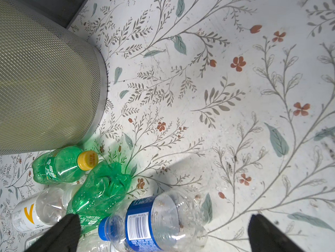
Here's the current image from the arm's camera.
- Which way should I jog the tool to line it up with the blue-label bottle at (149, 226), left or right?
- left
- 2 in forward along the gripper axis — would that still leave it short of the blue-label bottle at (149, 226)?
- yes
